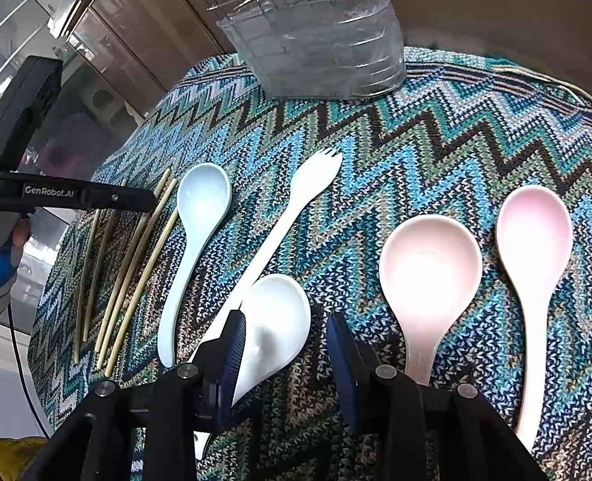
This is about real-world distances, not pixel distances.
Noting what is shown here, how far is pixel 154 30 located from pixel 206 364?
546 millimetres

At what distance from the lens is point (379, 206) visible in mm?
157

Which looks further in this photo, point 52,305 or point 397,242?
point 52,305

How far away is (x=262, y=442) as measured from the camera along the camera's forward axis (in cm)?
12.2

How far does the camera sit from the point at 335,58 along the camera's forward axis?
0.171 meters

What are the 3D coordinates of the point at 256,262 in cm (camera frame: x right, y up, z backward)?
(-2.4, -1.3, -17.0)

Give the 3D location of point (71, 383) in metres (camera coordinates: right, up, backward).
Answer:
(-0.236, -0.150, -0.193)

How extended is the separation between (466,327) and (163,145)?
33.3 cm

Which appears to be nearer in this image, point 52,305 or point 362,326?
point 362,326

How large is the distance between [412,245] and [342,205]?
57 millimetres

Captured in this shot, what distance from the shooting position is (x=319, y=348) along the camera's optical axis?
0.136 metres

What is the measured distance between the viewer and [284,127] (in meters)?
0.220

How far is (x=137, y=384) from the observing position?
16.4 centimetres

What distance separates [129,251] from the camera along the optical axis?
224mm

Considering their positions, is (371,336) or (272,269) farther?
(272,269)

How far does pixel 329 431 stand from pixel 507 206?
14.1 cm

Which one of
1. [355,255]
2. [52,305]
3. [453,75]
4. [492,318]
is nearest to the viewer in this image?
[492,318]

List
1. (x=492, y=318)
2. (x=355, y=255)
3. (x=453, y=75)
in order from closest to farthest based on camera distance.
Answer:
(x=492, y=318) < (x=355, y=255) < (x=453, y=75)

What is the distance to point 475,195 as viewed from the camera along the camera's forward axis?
0.136 meters

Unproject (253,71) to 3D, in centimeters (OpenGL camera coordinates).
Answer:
(-3.7, 15.6, -22.1)

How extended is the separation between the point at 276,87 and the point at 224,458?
11.41 inches

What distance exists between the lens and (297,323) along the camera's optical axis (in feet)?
0.438

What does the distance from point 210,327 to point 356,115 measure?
0.184 m
